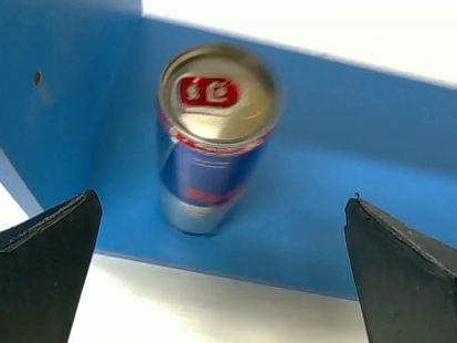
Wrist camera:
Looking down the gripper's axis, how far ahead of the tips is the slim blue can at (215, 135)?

Roughly 3.6 cm.

